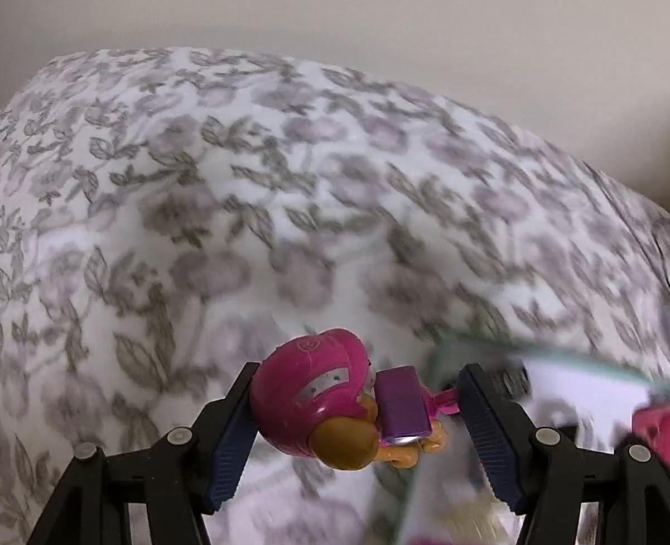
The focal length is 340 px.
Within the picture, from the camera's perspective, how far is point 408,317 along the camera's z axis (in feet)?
0.87

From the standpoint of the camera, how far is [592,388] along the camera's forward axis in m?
0.24

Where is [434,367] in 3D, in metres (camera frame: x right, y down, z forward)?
(0.076, 0.073, 0.248)

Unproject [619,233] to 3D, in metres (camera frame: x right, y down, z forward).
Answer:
(0.375, -0.055, 0.338)

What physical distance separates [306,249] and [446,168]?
0.584ft

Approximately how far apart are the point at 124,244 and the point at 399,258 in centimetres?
24.6

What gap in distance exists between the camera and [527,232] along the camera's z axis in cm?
31.5

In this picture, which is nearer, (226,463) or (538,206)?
(226,463)

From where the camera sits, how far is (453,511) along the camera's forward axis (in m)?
0.20

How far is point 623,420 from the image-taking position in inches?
8.99

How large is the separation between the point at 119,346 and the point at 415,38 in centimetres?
46.8

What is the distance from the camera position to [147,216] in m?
0.28

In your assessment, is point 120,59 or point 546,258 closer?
point 546,258

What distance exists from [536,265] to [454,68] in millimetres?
278

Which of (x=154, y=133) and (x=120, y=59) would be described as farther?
(x=120, y=59)

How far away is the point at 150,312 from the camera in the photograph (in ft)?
0.81

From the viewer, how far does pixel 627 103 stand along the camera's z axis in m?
0.31
